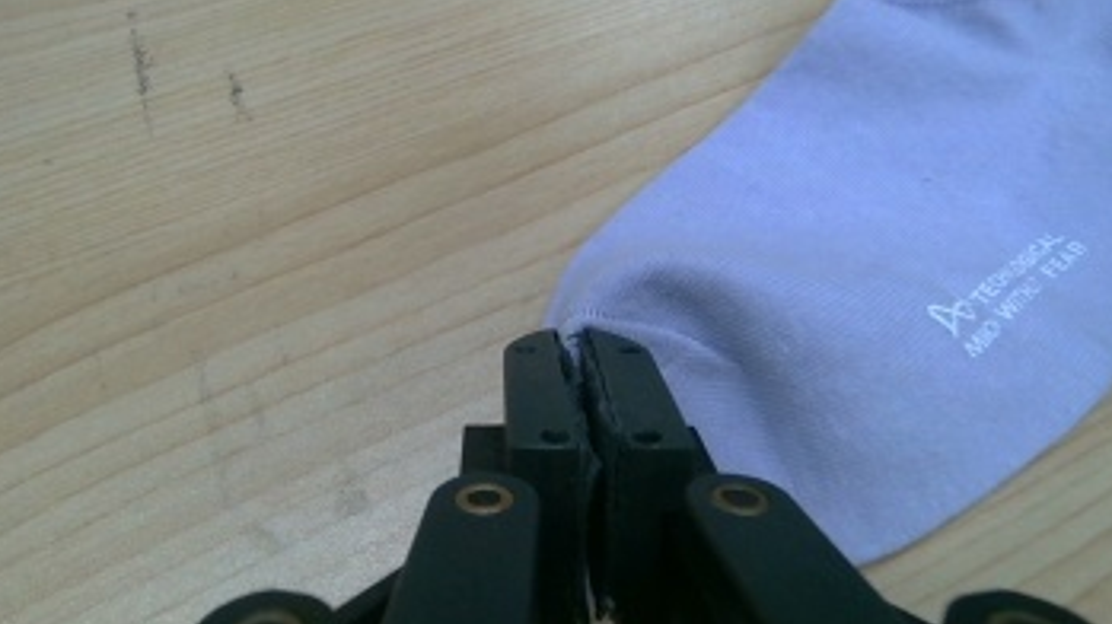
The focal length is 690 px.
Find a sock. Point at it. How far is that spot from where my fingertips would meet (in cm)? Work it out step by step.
Where the fingertips would meet: at (559, 396), depth ≈ 11.4 cm
Sock: at (887, 269), depth ≈ 11.1 cm
Ahead = object depth - fingertip depth = 11.1 - 11.4 = -0.3 cm
Right of the fingertips ≈ 5.3 cm
Down from the fingertips ≈ -2.1 cm
Total distance = sqrt(ahead^2 + right^2 + down^2) = sqrt((-0.3)^2 + 5.3^2 + (-2.1)^2) = 5.7 cm
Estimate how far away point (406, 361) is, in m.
0.13
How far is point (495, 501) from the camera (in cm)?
7.1
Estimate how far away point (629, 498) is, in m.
0.07
